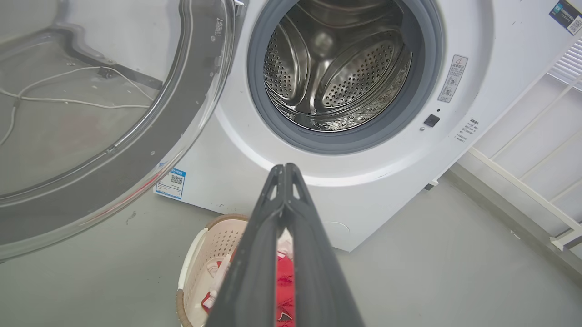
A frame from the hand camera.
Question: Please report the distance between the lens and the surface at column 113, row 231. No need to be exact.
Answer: The surface at column 113, row 231 sits about 21 inches away.

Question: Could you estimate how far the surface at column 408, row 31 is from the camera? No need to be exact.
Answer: Roughly 15 inches.

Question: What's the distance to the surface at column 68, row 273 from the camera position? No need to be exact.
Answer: It's about 17 inches away.

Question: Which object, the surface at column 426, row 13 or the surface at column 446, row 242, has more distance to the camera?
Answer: The surface at column 446, row 242, I'd say.

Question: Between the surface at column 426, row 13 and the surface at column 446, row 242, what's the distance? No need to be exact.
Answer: approx 41 inches

